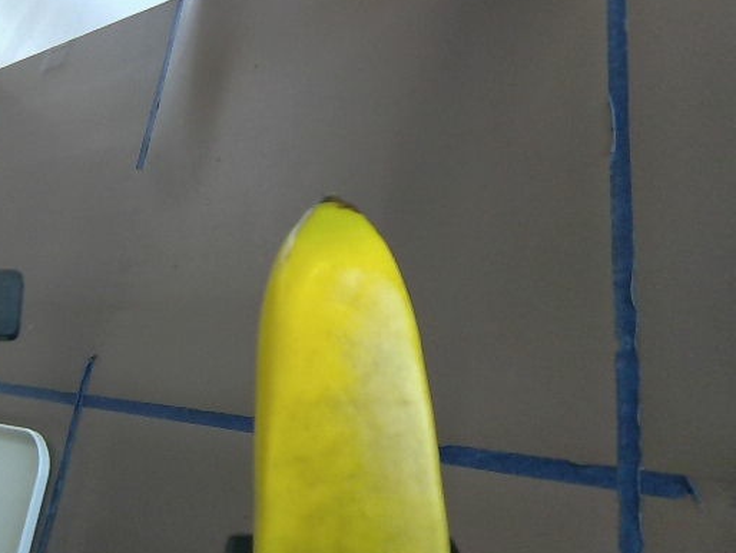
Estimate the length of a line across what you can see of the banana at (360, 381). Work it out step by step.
Actual span ~ 2.8 cm
Endpoints: (258, 381), (425, 381)
Span in pixels = 425 - 258 = 167 px
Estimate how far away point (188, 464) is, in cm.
44.4
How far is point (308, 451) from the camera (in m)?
0.102
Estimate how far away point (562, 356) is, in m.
0.327
